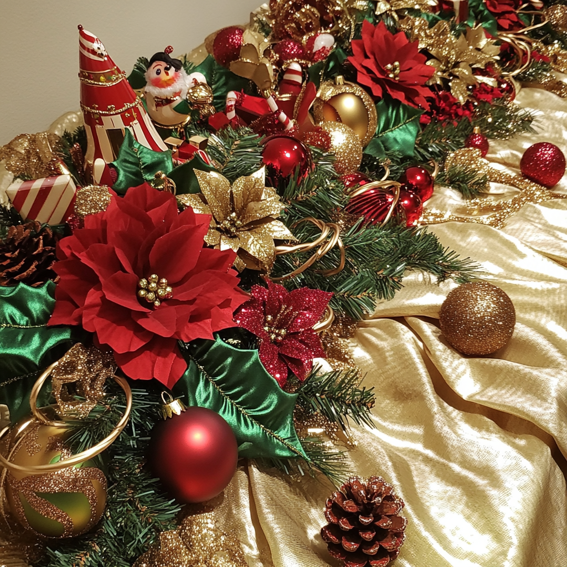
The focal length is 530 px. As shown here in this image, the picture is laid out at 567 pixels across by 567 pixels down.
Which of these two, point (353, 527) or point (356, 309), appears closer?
point (353, 527)

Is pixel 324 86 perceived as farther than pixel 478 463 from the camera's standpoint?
Yes

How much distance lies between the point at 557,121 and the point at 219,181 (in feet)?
2.95

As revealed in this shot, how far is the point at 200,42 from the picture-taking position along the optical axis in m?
1.22

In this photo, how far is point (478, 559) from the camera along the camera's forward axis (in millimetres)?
487

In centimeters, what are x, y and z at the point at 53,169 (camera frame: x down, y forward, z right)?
(-14, 65, -28)

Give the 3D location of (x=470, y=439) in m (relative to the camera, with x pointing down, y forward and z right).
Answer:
(0.17, 0.58, 0.20)

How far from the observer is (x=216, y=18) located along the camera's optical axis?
48.4 inches

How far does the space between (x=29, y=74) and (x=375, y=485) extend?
856mm

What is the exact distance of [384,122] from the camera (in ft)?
3.01

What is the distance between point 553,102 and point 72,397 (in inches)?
46.4

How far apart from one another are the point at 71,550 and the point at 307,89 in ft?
2.13

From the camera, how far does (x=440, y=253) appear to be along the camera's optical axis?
74 cm

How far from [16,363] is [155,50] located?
87 centimetres

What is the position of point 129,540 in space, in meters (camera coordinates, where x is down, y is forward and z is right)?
(0.21, 0.44, -0.13)

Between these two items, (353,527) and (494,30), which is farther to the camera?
(494,30)

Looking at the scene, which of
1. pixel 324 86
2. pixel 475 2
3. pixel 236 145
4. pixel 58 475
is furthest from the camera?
pixel 475 2

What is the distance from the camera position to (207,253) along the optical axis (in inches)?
19.1

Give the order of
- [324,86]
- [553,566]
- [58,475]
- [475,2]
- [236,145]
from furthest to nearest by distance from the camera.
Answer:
[475,2] > [324,86] > [236,145] > [553,566] > [58,475]

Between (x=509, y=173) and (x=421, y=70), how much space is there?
0.92 ft

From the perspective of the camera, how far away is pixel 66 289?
1.50ft

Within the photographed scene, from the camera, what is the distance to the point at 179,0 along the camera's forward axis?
1.12m

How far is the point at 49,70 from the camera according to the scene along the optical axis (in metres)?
0.93
